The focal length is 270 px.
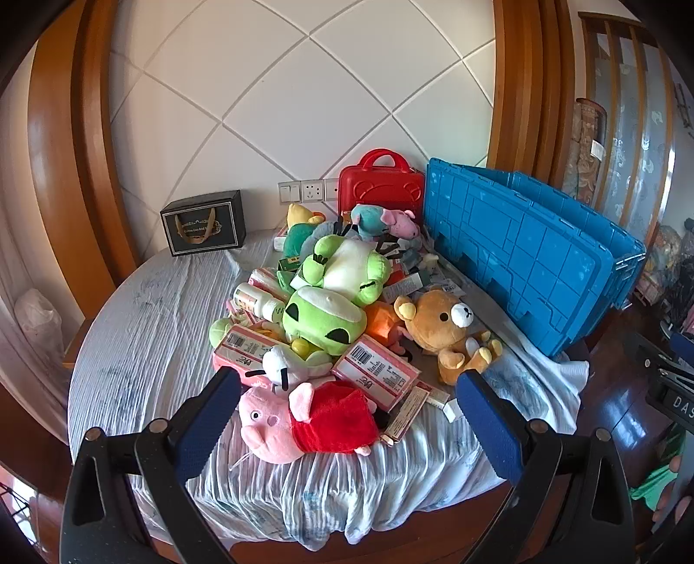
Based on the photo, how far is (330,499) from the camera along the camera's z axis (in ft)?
1.028

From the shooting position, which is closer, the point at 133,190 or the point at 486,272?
the point at 486,272

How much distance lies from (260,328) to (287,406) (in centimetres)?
18.9

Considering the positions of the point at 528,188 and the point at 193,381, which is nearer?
the point at 193,381

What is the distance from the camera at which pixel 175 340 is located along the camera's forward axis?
0.520 meters

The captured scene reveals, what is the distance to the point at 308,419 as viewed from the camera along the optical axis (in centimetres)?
32.4

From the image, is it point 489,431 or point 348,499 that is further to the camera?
point 348,499

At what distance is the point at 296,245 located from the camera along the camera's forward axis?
27.32 inches

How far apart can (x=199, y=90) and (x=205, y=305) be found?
69.1cm

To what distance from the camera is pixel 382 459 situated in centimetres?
34.9

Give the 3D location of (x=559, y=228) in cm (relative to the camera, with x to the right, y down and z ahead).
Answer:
(36.4, -11.1, 33.8)

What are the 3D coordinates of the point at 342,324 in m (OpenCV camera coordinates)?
(-0.007, 0.048, 0.417)

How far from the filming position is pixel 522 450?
0.054 metres

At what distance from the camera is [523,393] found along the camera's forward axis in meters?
0.425

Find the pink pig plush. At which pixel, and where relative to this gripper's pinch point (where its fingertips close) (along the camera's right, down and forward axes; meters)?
[304, 419], offset (-0.055, 0.132, 0.193)

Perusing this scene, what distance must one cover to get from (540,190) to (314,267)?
78.8cm

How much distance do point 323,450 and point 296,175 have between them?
0.831m

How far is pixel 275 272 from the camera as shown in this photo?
564mm
